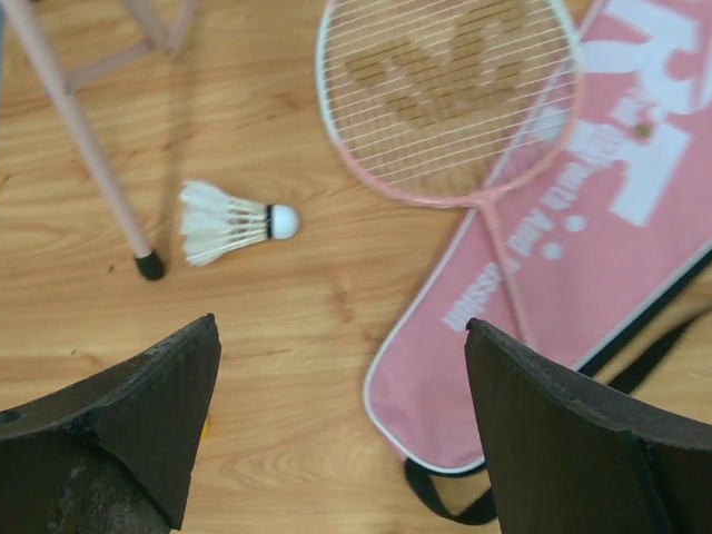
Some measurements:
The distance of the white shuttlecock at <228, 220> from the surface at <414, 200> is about 13.7 centimeters.
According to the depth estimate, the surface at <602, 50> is 36.6 centimeters from the camera.
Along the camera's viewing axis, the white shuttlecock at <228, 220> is 35.0 centimeters out.
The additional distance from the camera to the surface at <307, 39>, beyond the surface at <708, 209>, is 8.9 centimeters.
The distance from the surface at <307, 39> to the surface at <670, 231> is 32.6 centimeters.
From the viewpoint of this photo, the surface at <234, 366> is 36.8 centimeters away.
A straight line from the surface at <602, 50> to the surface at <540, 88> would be 5.8 centimeters long.
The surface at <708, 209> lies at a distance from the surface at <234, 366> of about 35.8 centimeters.
